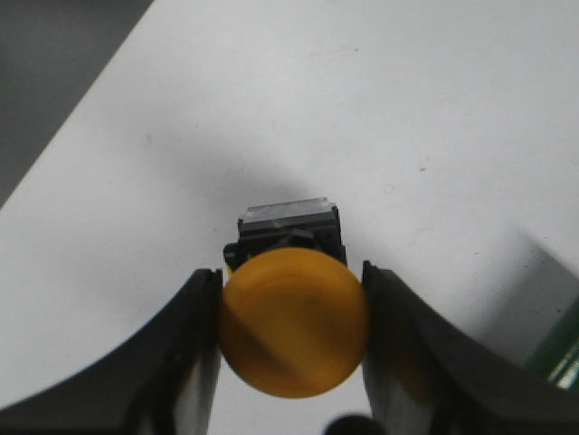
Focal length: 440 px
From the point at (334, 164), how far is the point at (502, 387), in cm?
That's roughly 17.1 centimeters.
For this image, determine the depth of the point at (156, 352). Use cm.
Maybe 7.7 centimeters.
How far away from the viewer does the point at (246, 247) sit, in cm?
The point at (246, 247) sits about 13.3 centimeters away.
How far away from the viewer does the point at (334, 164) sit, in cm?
Roughly 23.1 centimeters from the viewpoint.
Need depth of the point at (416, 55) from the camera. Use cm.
Roughly 22.8 centimeters.
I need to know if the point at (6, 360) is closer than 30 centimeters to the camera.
Yes.
